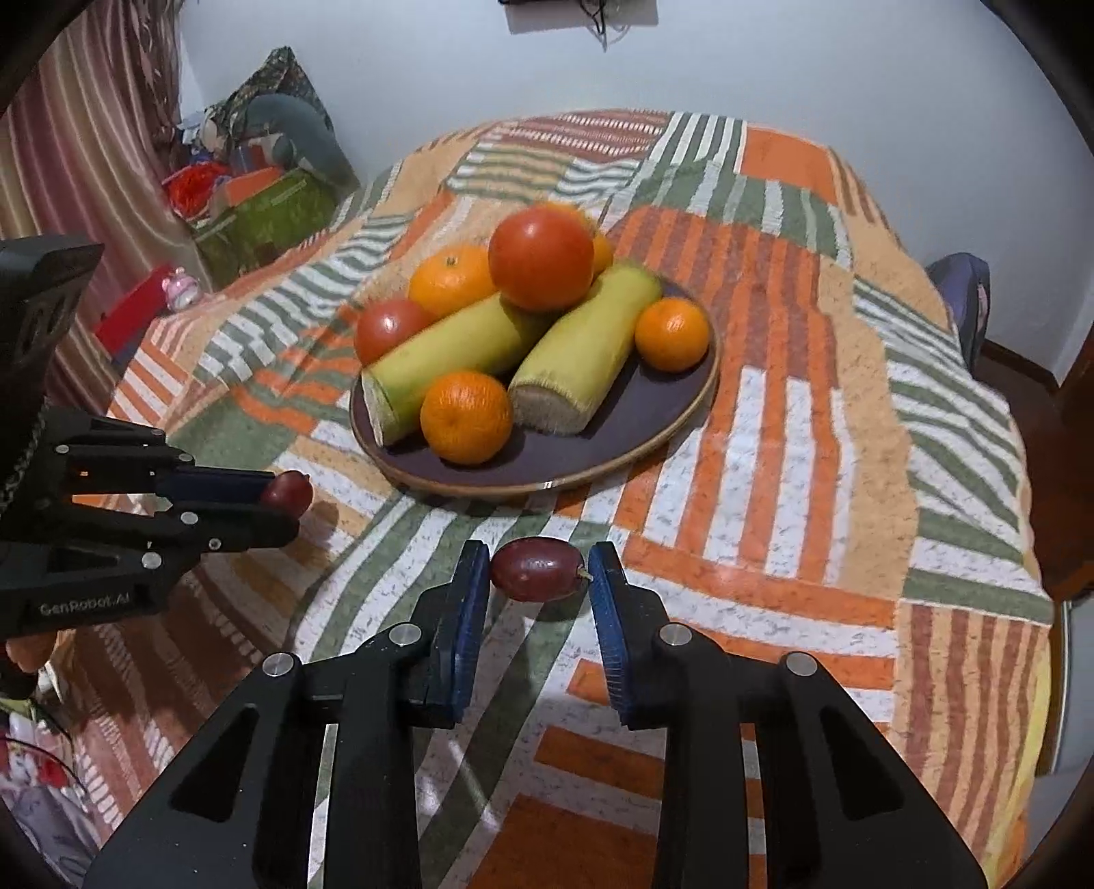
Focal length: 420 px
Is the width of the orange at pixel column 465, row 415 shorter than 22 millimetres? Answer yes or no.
No
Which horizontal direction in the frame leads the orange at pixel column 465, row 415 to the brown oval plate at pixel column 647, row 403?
Right
